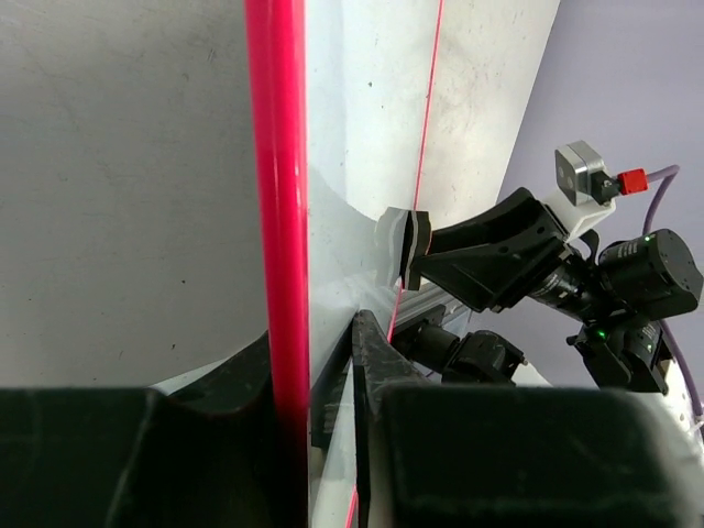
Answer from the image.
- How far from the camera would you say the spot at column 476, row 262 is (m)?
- 0.38 metres
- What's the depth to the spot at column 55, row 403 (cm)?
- 3 centimetres
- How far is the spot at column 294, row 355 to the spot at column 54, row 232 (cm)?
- 18 centimetres
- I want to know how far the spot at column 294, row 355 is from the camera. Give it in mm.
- 75 millimetres
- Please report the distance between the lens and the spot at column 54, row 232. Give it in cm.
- 20 centimetres
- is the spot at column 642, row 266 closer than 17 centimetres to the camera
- Nope
